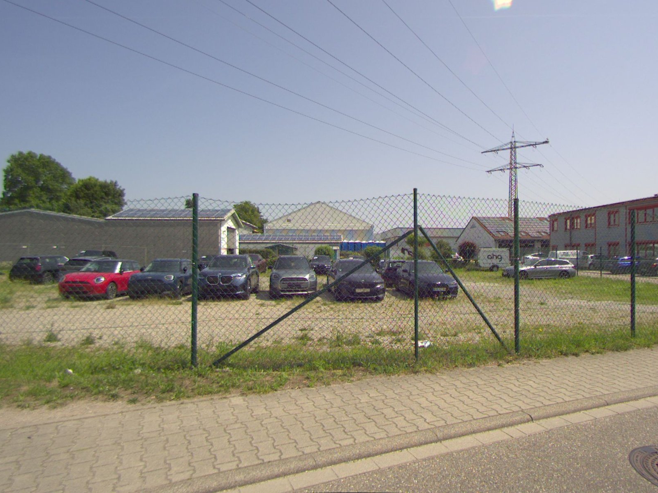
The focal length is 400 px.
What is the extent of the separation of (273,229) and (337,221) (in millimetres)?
11941

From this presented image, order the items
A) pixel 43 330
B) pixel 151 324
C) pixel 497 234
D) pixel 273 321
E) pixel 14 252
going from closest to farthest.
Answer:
pixel 43 330
pixel 151 324
pixel 273 321
pixel 14 252
pixel 497 234

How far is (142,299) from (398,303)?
8671 millimetres

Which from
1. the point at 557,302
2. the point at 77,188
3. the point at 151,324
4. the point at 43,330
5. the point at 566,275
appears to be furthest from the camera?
the point at 77,188

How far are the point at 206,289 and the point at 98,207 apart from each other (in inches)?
2811

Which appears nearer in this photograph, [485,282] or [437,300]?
[437,300]

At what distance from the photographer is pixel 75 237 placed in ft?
124

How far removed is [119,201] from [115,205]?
372 centimetres

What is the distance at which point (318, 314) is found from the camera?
444 inches

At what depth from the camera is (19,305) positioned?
13233mm

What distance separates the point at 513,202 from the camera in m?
5.36

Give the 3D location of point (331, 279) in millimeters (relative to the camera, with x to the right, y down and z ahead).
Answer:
(39, 369, 4717)

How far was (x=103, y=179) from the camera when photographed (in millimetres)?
79883

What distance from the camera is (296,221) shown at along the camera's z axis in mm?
76038

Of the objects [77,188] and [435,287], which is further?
[77,188]

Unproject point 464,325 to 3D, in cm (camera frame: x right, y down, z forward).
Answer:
(324, 181, 943)

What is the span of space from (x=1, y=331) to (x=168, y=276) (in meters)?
6.62

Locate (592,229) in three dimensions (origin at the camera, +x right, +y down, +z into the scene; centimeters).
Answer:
(2965, -185, 4361)

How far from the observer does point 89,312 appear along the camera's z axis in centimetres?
1163

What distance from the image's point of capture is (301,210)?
76.1 metres

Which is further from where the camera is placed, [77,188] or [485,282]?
[77,188]

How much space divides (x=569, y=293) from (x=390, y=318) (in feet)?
34.9

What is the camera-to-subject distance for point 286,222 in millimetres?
75985
